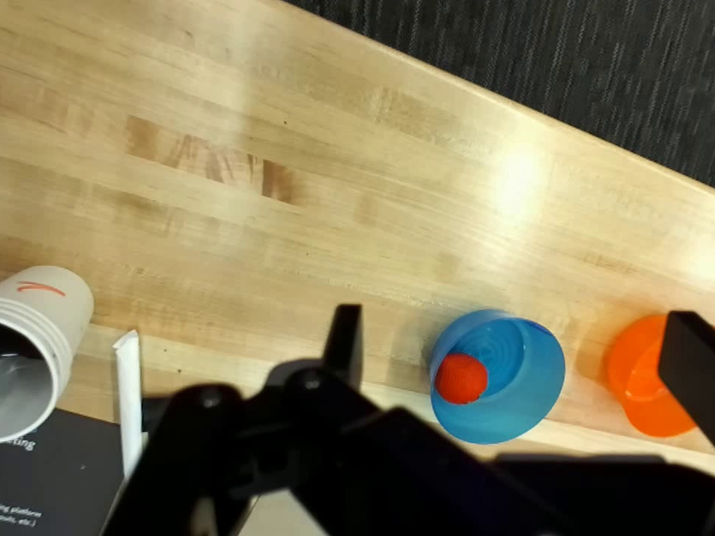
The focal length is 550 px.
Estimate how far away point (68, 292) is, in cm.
36.5
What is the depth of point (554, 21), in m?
1.46
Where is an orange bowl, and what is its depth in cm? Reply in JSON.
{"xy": [628, 373], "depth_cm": 50.2}
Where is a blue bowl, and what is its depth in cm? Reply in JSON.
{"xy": [525, 402], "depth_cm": 49.4}
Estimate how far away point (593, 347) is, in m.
0.53
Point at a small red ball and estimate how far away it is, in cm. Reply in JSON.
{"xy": [462, 377], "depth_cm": 44.9}
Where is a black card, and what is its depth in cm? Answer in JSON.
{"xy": [27, 476], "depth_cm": 41.8}
